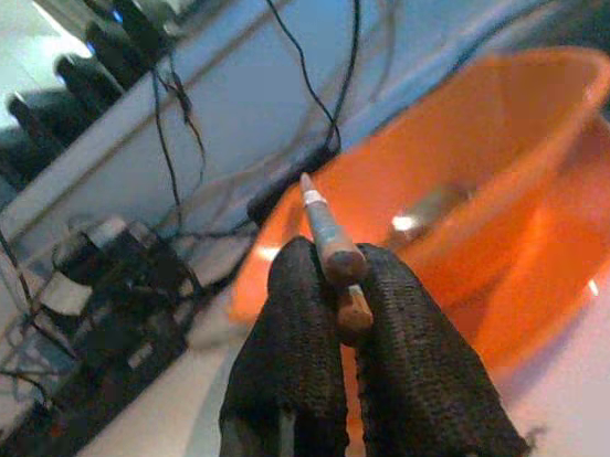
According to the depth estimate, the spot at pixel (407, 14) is 53 centimetres from the camera.
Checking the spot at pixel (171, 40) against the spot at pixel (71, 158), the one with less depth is the spot at pixel (171, 40).
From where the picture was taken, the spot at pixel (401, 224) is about 24 centimetres away.
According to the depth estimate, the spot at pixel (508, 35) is 52 centimetres from the camera.
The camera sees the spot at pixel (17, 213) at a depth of 65 centimetres.
